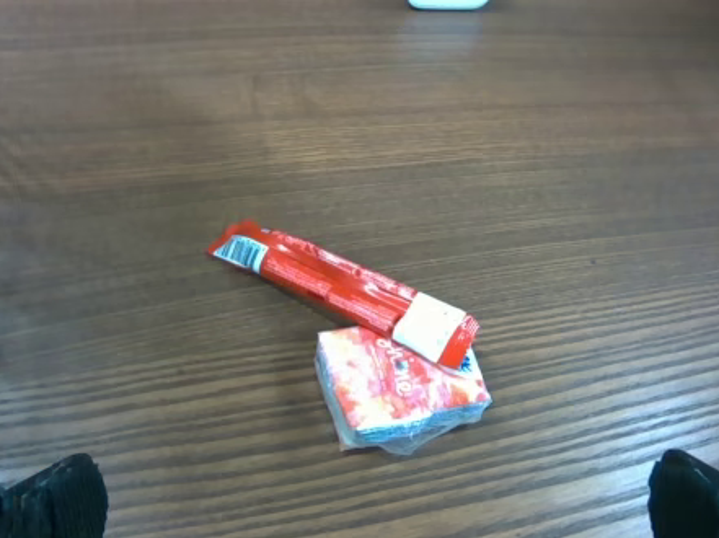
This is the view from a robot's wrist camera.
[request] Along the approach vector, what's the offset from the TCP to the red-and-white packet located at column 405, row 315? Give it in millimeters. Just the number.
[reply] 151
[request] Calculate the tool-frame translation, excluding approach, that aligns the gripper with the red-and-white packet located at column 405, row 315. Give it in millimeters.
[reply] right 12 / down 47
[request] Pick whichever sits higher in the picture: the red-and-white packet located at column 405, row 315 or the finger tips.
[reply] the red-and-white packet located at column 405, row 315
